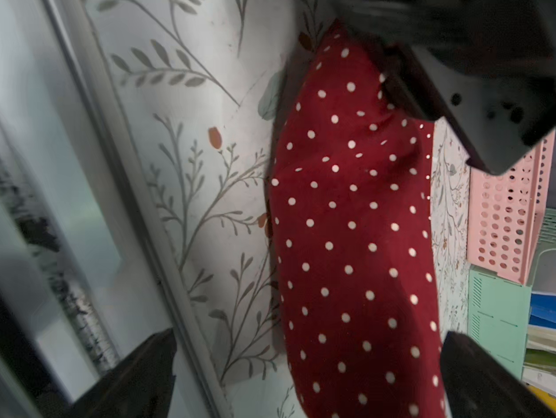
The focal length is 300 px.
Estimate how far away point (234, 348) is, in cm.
14.4
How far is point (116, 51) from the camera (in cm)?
9.4
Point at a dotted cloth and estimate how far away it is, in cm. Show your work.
Location: (351, 170)
Opposite edges: (274, 241), (429, 235)
Span in pixels = sqrt((429 - 274)**2 + (241 - 235)**2) = 155 px
Actual span ~ 6.7 cm
Distance = focal length * actual span / span in pixels = 300 * 6.7 / 155 = 13.0 cm
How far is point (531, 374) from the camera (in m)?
0.628
